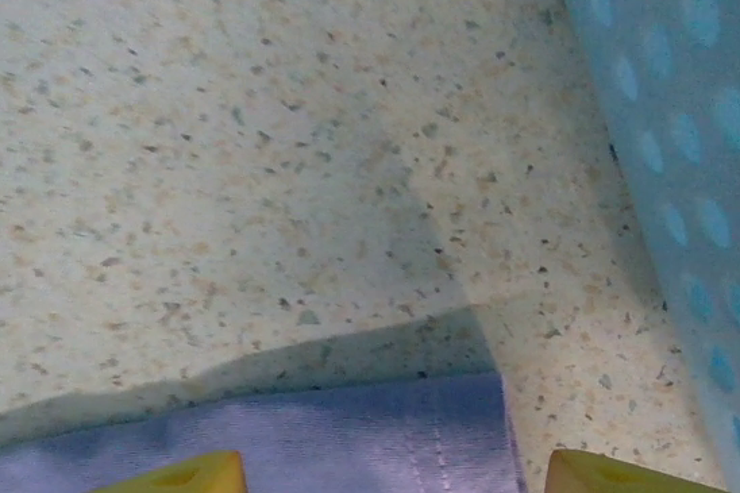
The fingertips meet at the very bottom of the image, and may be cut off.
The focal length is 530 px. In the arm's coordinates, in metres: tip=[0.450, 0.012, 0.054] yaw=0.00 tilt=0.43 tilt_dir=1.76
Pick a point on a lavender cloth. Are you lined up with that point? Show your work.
Lavender cloth: at (384, 486)
Going straight down, the gripper lands at: (408, 418)
Offset right in the picture: about -0.006 m
Offset up in the picture: about -0.018 m
Picture right, in the arm's axes = (cos(yaw), sin(yaw)) = (cos(0.00), sin(0.00)) = (1.000, 0.000)
Picture up, in the arm's axes = (-sin(yaw), cos(yaw)) = (0.000, 1.000)
Move = offset right * picture right + offset up * picture up = -0.006 * (1.000, 0.000) + (-0.018) * (0.000, 1.000) = (-0.006, -0.018) m
New position = tip + move = (0.450, 0.012) + (-0.006, -0.018) = (0.444, -0.006) m
Length of the move = sqrt((-0.006)^2 + (-0.018)^2) = 0.019 m
Lined up (within 0.02 m)? 0.019 < 0.02, so yes
